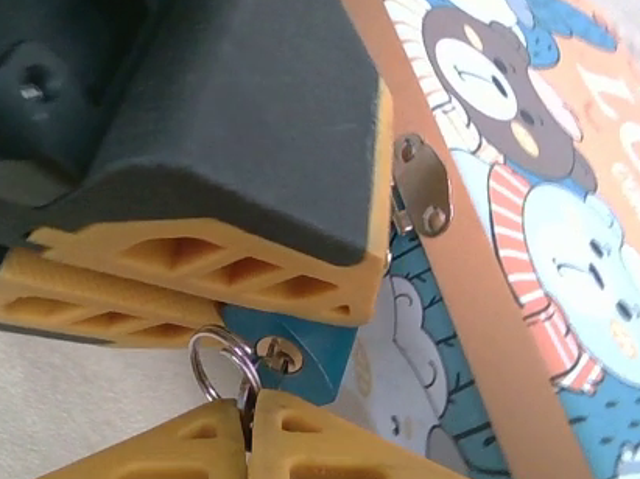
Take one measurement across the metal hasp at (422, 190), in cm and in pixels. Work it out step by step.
Physical size: about 2.0 cm
Endpoints: (422, 139), (422, 235)
Size in the image = 235 - 139 = 96 px
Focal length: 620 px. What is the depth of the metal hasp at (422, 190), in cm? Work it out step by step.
Depth = focal length * physical size / size in the image = 620 * 2.0 / 96 = 12.9 cm
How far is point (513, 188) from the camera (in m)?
0.130
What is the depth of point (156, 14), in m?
0.067
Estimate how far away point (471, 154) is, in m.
0.128
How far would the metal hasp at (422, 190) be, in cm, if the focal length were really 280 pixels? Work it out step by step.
Depth = focal length * physical size / size in the image = 280 * 2.0 / 96 = 5.8 cm
